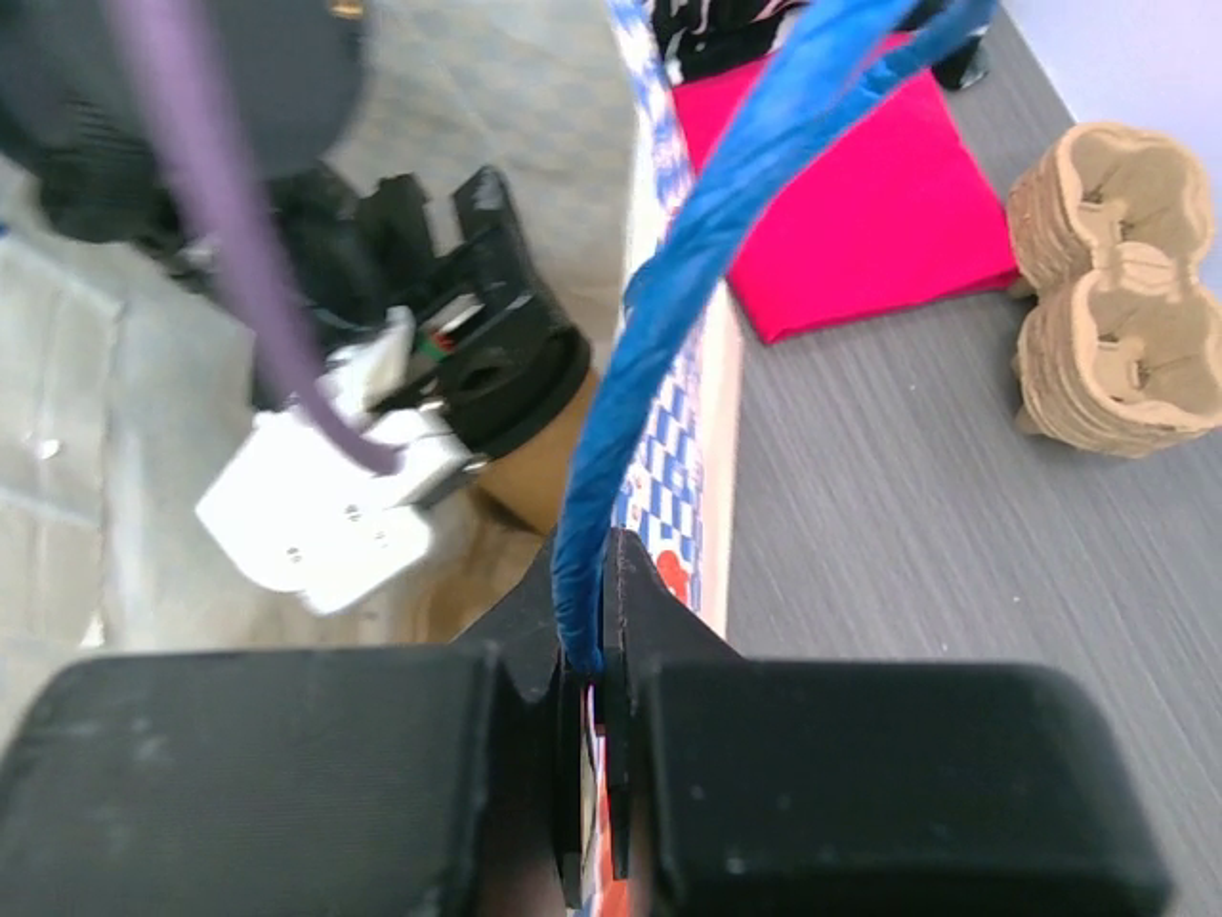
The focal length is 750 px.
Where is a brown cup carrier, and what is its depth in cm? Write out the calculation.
Position in the image: (1117, 363)
Opposite edges: (1107, 124), (1123, 454)
Size in pixels = √((1123 - 1107)² + (454 - 124)²) = 330 px
Real size ≈ 21.8 cm
Distance from the camera = focal length · real size / size in pixels = 750 · 21.8 / 330 = 49.5 cm
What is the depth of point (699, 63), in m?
0.531
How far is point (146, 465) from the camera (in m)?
0.409
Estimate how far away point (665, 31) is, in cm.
49.8
